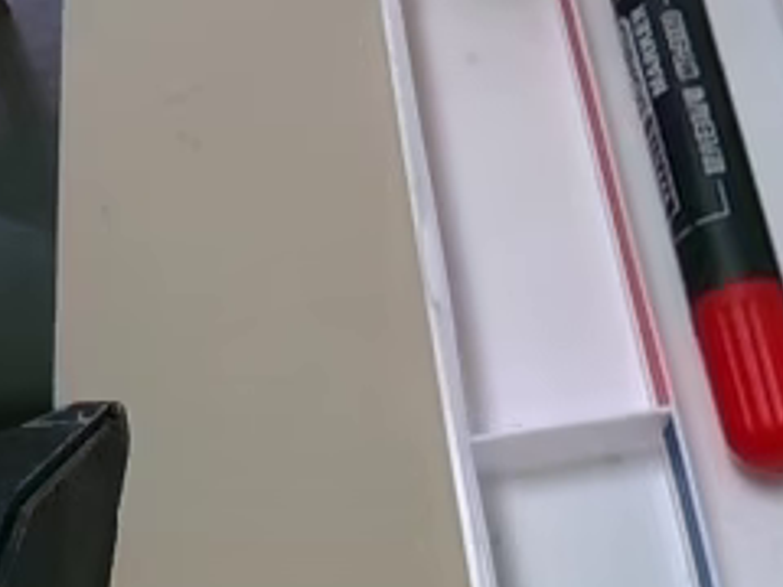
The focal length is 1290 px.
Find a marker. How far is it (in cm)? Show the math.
Pixel: (683, 89)
Edges: (666, 205), (751, 182)
Apparent size = sqrt((751 - 666)^2 + (205 - 182)^2) = 88 px
Actual size ≈ 1.6 cm
Depth = focal length * actual size / apparent size = 1290 * 1.6 / 88 = 23.5 cm
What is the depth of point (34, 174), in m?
1.143
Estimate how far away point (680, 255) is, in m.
0.239
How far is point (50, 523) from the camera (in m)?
0.099
